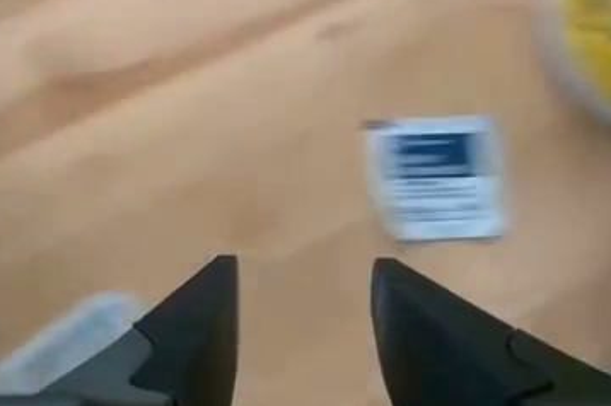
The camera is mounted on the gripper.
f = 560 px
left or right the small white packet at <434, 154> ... Right.
